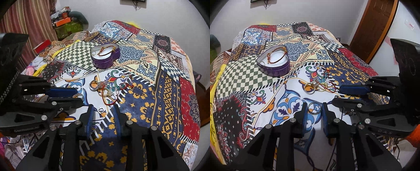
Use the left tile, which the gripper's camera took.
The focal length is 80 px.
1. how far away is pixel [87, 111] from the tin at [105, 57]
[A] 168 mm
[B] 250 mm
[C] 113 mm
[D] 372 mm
A
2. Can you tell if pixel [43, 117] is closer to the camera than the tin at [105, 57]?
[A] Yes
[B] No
A
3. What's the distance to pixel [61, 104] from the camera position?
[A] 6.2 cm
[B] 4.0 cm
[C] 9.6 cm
C
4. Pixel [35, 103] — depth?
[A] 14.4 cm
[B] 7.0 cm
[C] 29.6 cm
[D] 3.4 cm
B
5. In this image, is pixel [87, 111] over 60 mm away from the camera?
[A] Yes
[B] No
A
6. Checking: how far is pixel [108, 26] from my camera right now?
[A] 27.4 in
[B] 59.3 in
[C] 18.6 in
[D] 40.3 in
C
